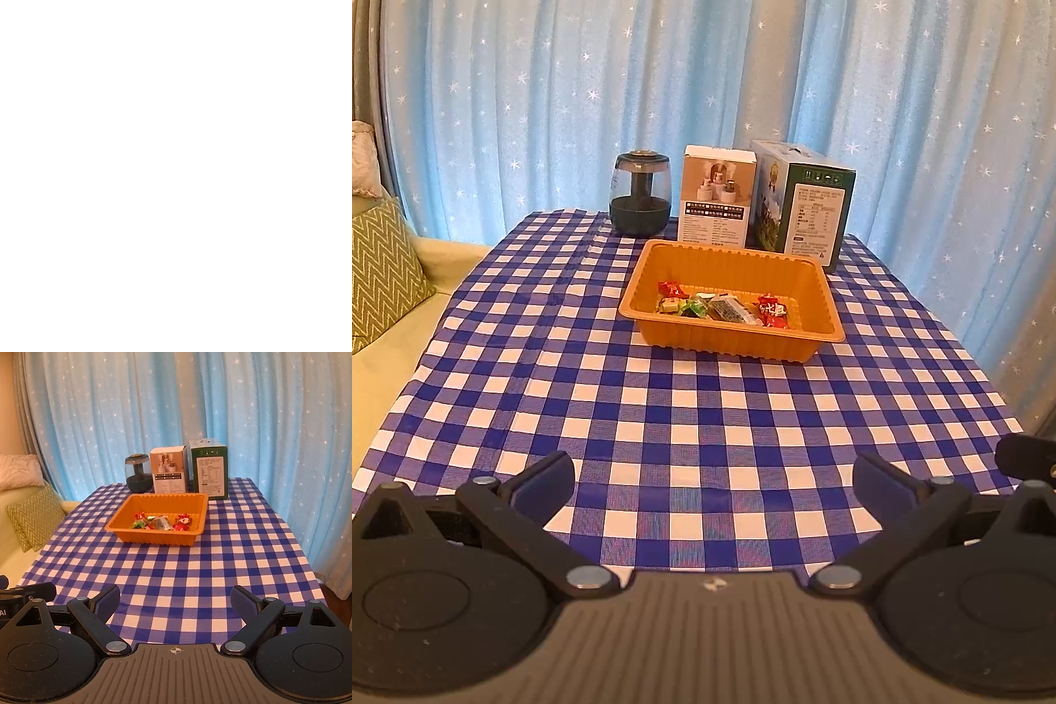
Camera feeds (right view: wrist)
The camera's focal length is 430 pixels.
Between the orange tray at (x=669, y=331) and the white box at (x=718, y=203), which is at greater depth?
[a] the white box
[b] the orange tray
-> [a]
How wide does the orange tray at (x=669, y=331) measure?
[a] 20.0 inches
[b] 10.8 inches
-> [b]
The orange tray at (x=669, y=331) to the white box at (x=718, y=203), how far?
[a] 14.2 inches
[b] 7.2 inches
[c] 27.8 inches
-> [a]
distance camera the green box at (x=803, y=204)
[a] 43.0 inches
[b] 11.0 inches
[c] 17.3 inches
[d] 27.3 inches
-> [d]
